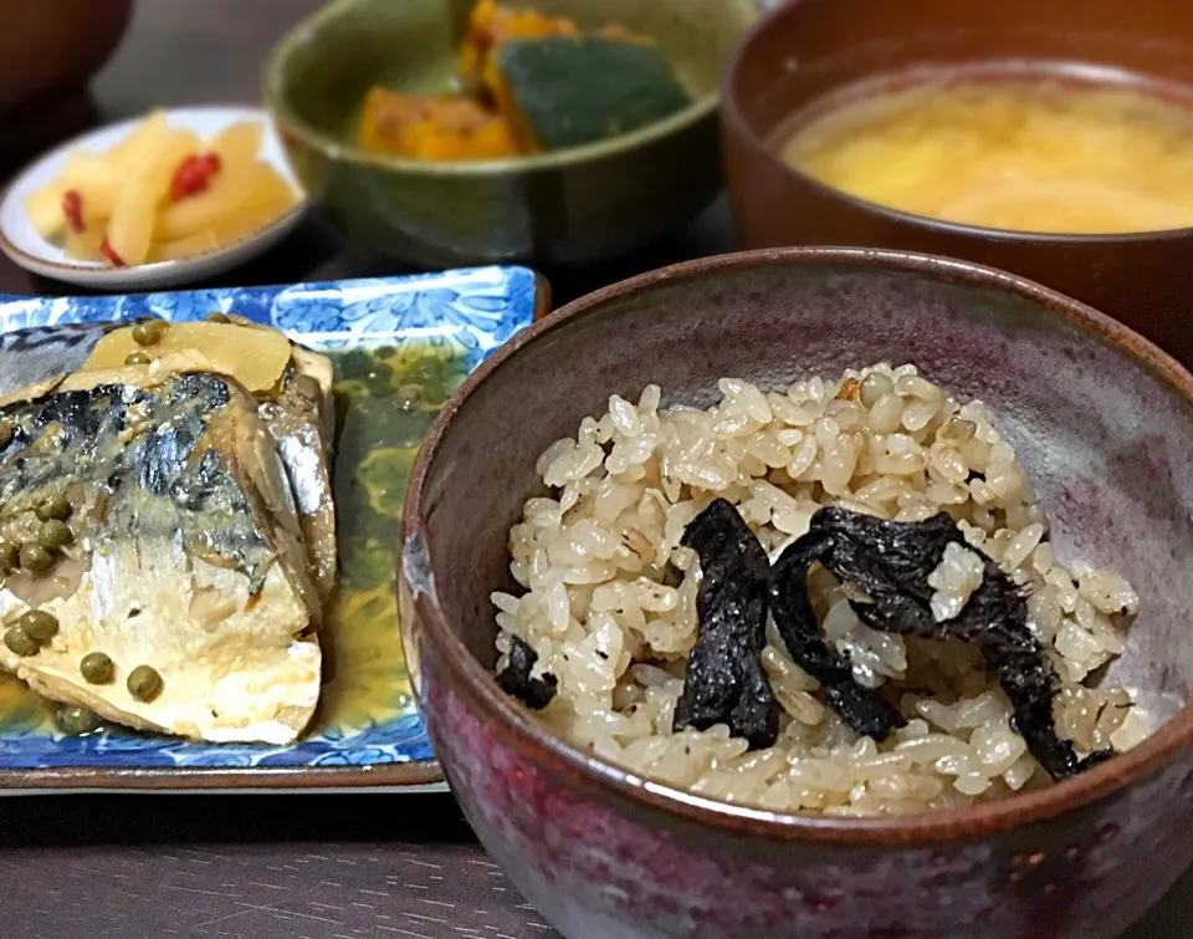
Tell me the distance between the camera and the cooked white rice at (781, 494). (Unit: millimetres) Number only.
Answer: 247
I'm trying to figure out how much farther back pixel (261, 386) is than pixel (979, 511). Any idea (millimetres)? Number only.
Answer: 72
Of the dried mushroom strip at (910, 612) and pixel (209, 518), which sits deeper in the scene?
Answer: pixel (209, 518)
